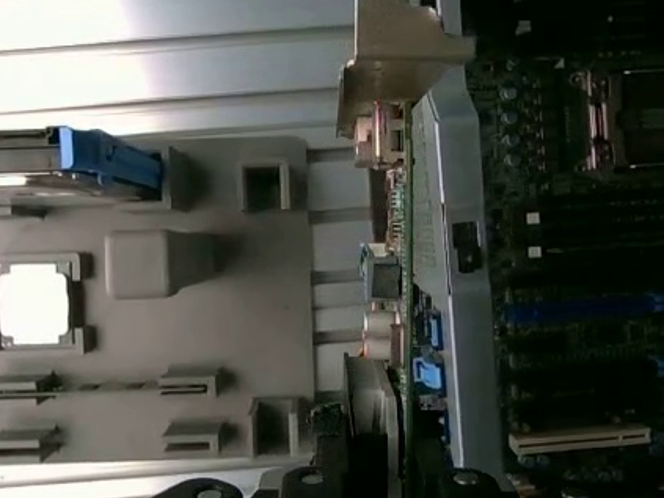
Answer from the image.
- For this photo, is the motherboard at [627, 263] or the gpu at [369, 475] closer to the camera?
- the gpu
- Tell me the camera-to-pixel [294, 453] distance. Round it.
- 0.37 m
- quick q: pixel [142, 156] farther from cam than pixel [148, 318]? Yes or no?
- no
